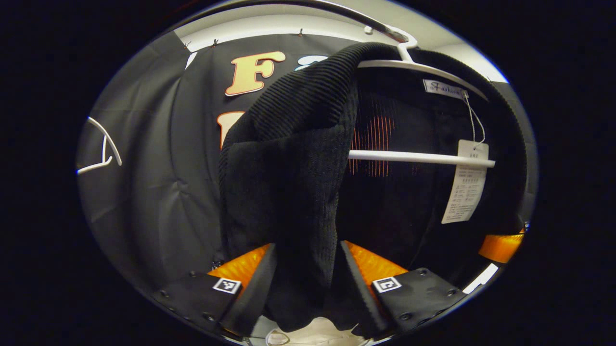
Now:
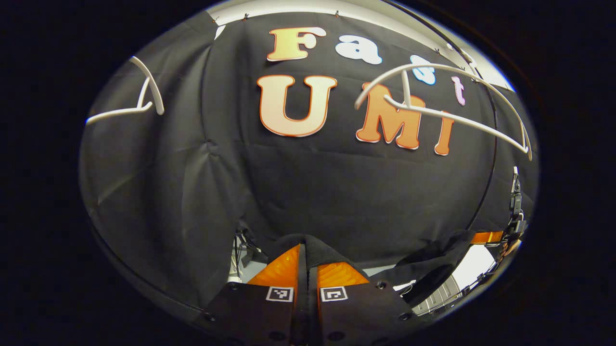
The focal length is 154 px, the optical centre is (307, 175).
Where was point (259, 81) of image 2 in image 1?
[218, 119]
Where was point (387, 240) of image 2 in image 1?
hidden
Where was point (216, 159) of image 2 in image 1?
[187, 197]
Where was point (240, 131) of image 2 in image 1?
[206, 169]
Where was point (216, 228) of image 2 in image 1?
[194, 261]
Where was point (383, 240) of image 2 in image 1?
hidden
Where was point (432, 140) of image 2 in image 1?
hidden
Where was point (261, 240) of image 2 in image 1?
hidden
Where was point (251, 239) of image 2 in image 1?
hidden
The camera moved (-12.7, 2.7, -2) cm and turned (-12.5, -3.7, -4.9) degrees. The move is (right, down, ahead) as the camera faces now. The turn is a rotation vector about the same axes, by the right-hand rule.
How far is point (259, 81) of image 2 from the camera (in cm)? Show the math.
In image 1: (218, 119)
Lens distortion: too large to triangulate
Estimated depth: about 56.0 cm
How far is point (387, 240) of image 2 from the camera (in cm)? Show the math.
In image 1: hidden, so can't triangulate
Estimated depth: about 95.2 cm
